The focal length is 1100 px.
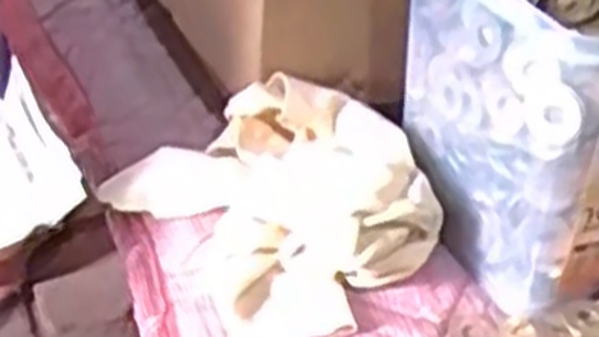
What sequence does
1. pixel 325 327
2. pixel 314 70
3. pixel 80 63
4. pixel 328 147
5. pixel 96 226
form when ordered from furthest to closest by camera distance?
pixel 96 226, pixel 80 63, pixel 314 70, pixel 328 147, pixel 325 327

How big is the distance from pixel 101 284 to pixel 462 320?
0.707 meters

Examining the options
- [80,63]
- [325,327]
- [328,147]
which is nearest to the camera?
[325,327]

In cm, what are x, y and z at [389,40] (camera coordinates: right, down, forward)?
(5.1, -7.2, 61.8)

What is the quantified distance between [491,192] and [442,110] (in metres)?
0.051

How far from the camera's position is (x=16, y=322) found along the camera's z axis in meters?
1.140

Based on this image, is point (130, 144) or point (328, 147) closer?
point (328, 147)

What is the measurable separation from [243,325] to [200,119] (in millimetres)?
181

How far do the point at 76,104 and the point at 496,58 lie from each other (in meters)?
0.335

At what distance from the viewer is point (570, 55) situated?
48.7cm

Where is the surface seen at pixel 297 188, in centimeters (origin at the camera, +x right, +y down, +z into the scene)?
(-0.1, 1.0, 57.2)

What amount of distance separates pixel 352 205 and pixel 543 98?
11.2cm

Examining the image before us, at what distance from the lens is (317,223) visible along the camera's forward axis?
557mm

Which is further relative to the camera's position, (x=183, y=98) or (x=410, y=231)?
(x=183, y=98)

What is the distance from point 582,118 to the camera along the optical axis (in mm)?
486

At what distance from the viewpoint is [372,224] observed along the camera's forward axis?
0.537 metres

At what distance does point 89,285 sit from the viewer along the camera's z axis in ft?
3.908

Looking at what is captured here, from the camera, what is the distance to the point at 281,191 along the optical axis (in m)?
0.580

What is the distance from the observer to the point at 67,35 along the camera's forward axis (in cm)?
79.8

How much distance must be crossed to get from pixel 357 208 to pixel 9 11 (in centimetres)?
54.7

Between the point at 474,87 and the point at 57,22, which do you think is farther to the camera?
the point at 57,22

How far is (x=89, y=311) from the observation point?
1.161 meters

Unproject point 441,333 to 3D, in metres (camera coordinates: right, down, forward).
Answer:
(0.069, 0.080, 0.531)
